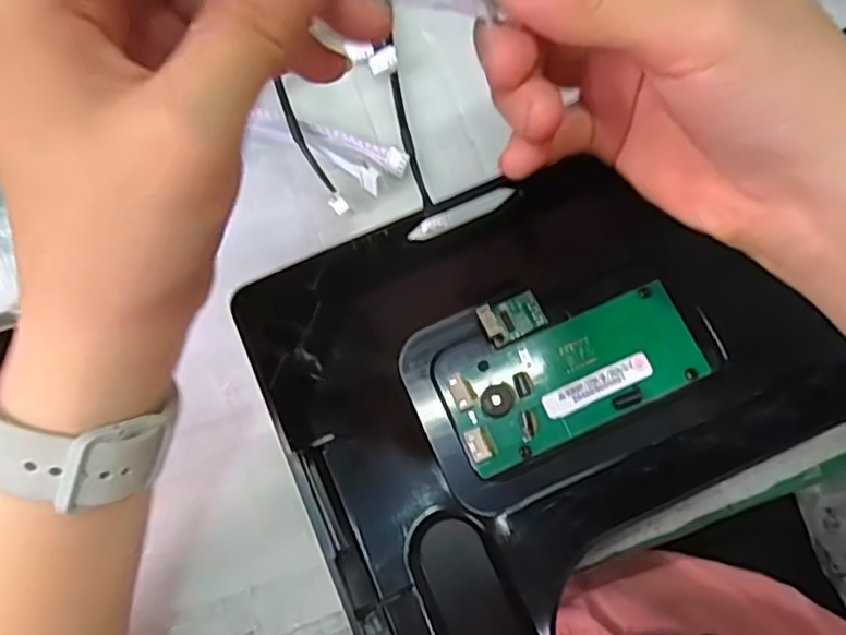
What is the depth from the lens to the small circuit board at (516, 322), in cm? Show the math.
Edges: (483, 330), (538, 303)
Actual size across the line of sight ~ 2.7 cm
Apparent size = sqrt((538 - 483)**2 + (330 - 303)**2) = 61 px
Focal length ~ 680 px
Distance from the camera = focal length * actual size / apparent size = 680 * 2.7 / 61 = 30.1 cm
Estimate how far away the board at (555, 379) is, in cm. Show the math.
Edges: (452, 421), (680, 313)
Actual size across the line of sight ~ 10.9 cm
Apparent size = sqrt((680 - 452)**2 + (421 - 313)**2) = 252 px
Distance from the camera = focal length * actual size / apparent size = 680 * 10.9 / 252 = 29.4 cm
